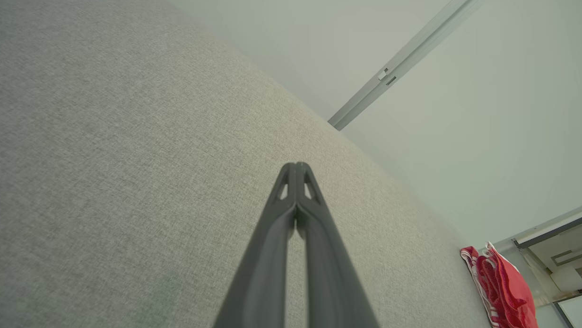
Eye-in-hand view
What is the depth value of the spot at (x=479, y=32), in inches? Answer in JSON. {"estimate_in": 24.0}
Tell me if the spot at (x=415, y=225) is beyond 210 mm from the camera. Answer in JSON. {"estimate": true}
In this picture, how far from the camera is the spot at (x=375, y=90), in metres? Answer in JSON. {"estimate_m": 0.749}
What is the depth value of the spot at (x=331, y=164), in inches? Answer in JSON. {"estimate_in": 14.4}
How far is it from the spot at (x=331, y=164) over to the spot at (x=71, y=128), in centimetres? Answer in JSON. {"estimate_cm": 30.6}
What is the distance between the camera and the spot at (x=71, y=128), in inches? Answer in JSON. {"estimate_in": 6.5}
